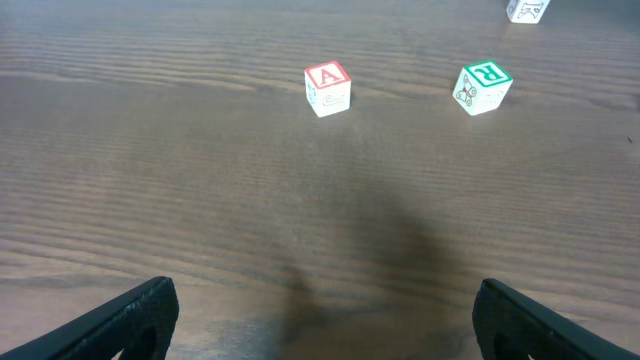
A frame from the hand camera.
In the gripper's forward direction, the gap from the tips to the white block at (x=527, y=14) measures 32.3 cm.
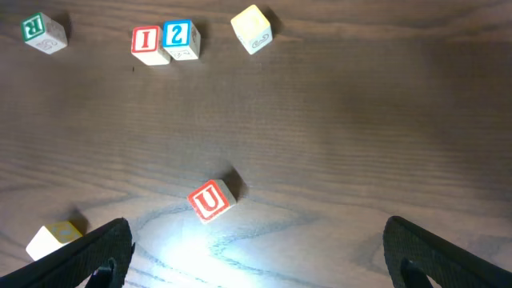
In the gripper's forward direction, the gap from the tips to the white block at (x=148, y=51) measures 21.2 cm.
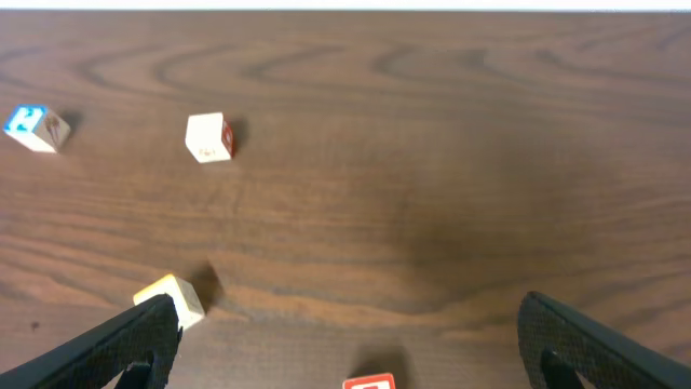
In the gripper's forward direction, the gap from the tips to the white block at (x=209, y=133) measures 21.9 cm.
